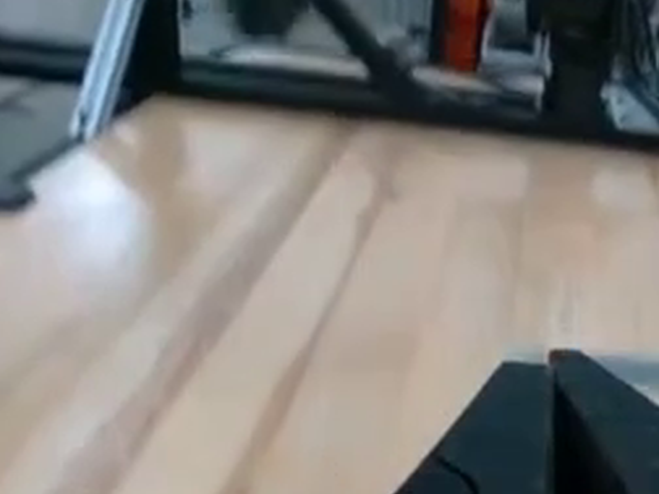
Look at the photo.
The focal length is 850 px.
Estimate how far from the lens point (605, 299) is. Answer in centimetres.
46.1 cm
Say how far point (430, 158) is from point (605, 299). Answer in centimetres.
22.4 cm
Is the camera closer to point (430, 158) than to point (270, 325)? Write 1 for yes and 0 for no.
0
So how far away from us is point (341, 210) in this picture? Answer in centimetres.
56.2 cm
